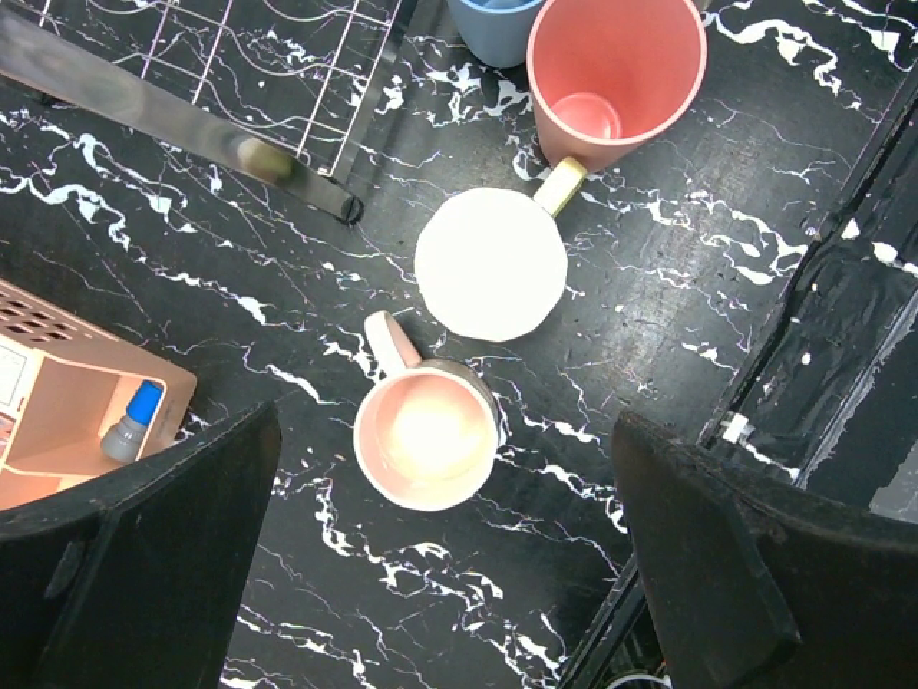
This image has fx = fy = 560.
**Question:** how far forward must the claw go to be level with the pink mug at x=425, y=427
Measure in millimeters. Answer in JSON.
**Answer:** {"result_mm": 148}

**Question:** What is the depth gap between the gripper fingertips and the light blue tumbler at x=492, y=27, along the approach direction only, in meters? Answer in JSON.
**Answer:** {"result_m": 0.269}

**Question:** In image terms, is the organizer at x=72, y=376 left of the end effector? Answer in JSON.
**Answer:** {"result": true}

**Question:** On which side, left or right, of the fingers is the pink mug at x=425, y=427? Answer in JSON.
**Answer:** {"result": "left"}

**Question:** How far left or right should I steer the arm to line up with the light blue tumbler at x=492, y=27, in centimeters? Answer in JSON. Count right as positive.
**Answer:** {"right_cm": 2.5}

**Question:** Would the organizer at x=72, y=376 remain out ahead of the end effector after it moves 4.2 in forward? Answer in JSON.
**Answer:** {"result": true}

